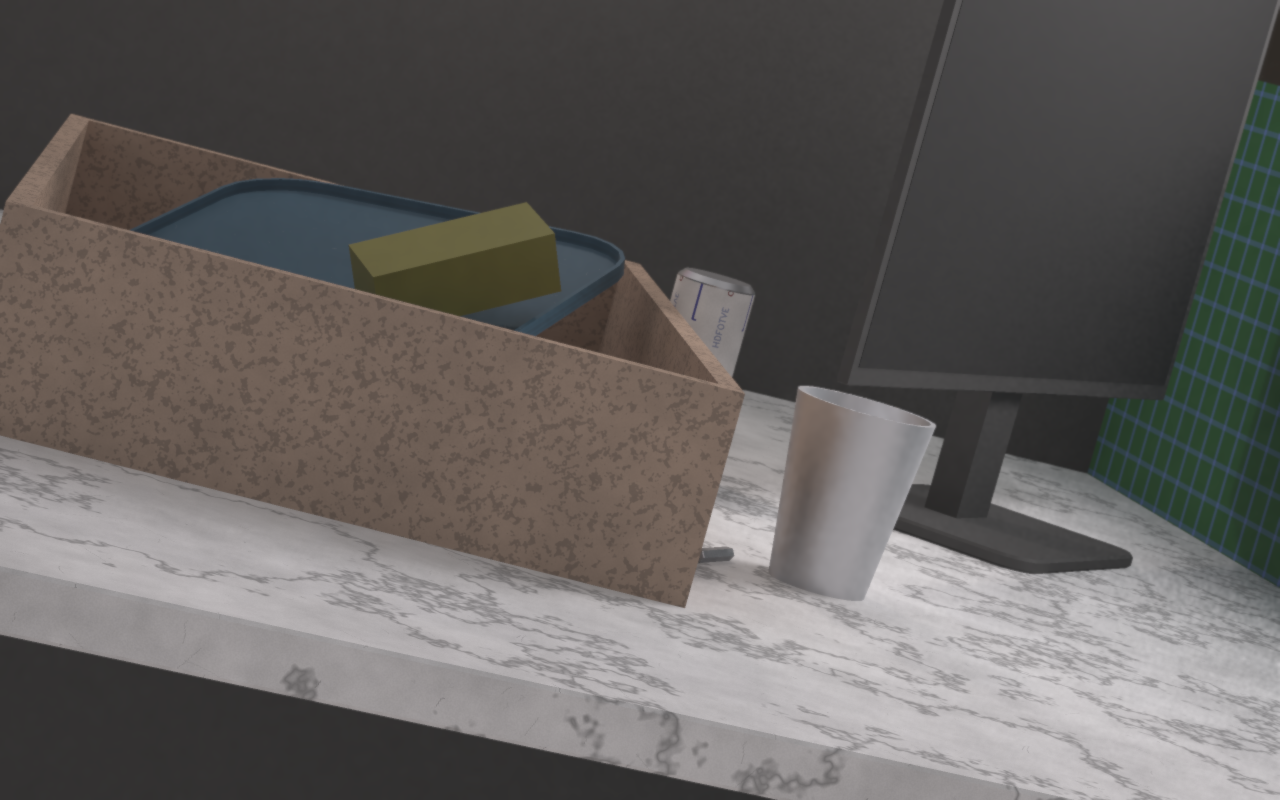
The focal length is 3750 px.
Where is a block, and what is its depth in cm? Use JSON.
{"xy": [462, 262], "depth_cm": 219.5}
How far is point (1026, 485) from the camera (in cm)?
296.9
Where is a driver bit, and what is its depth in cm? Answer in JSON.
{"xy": [716, 554], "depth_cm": 218.2}
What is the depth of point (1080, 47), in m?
2.500
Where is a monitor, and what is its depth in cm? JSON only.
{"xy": [1049, 232], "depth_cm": 255.0}
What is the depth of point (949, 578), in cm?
237.2
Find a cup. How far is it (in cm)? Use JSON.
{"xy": [843, 490], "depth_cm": 215.8}
